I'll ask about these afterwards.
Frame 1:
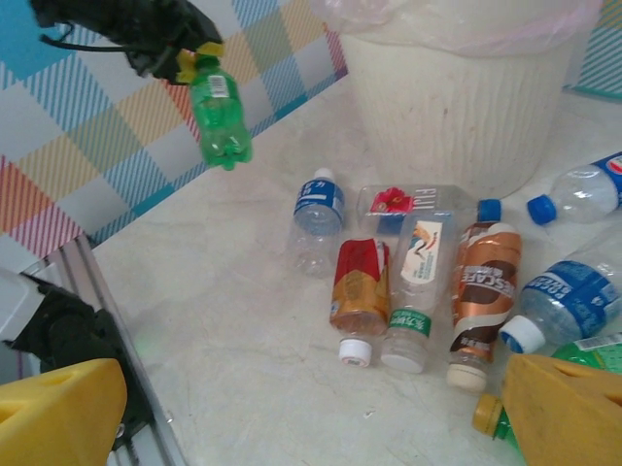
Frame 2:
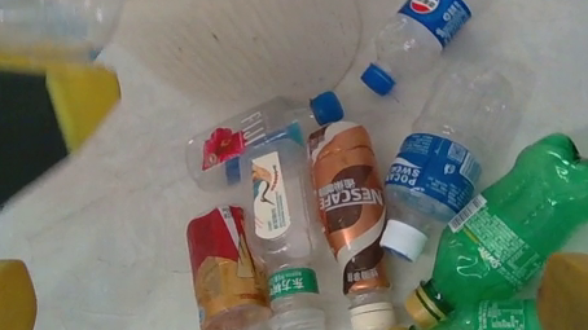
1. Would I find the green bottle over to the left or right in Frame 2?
right
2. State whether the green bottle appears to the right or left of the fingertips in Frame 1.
left
